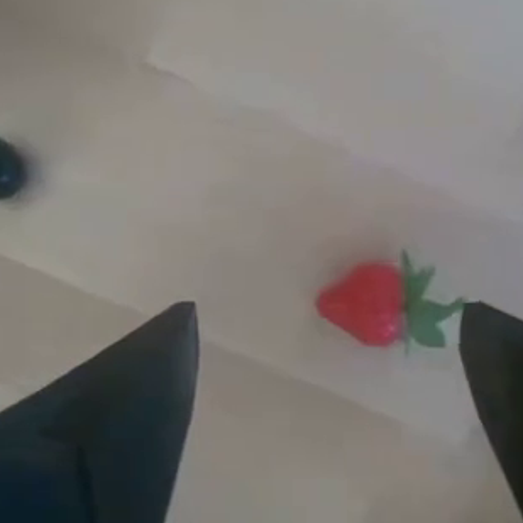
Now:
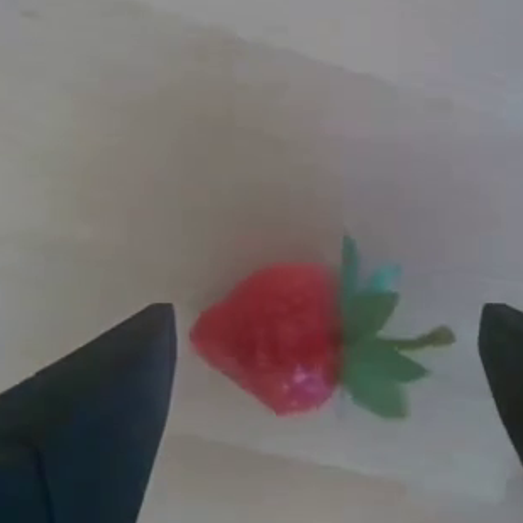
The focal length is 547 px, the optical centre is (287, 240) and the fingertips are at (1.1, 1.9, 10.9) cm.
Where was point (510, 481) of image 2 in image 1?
[471, 429]
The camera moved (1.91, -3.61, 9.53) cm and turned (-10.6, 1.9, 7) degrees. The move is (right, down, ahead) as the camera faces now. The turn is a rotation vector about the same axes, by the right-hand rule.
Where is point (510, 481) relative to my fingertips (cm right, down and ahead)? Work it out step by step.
In image 1: (471, 429)
Lens distortion: small
Without the rotation = (471, 429) rotated by (10.6, -1.9, -7) degrees = (458, 299)
Disparity in y = 299 - 481 = -182 px
Pixels from centre = 299 - 240 = 59 px
Depth = (focal length * move down - pixels from centre * move ahead) / disparity = (547 * (-3.61) - 59 * 9.53) / (-182) = (-1974.67 - 562.27) / (-182) = -2536.94 / (-182) = 13.9 cm
Right of the camera = (x - centre x) * depth / focal length = (510 - 287) * 13.9 / 547 = 5.7 cm
Down from the camera = (y - centre y) * depth / focal length = (481 - 240) * 13.9 / 547 = 6.1 cm
Offset = (right, down, depth) - fingertips = (5.7, 6.1, 13.9) - (1.1, 1.9, 10.9) = (4.6, 4.2, 3.0) cm
Between the fingers? no
